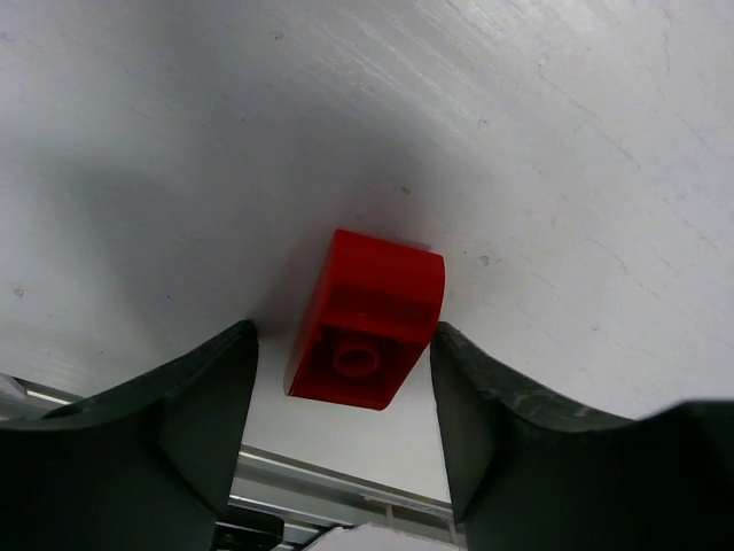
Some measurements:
**Question:** How far to the left or right of where the gripper is pointing is the red brick at (373, 304)? Answer in a sentence.
**Answer:** I'd say 0.9 centimetres to the right.

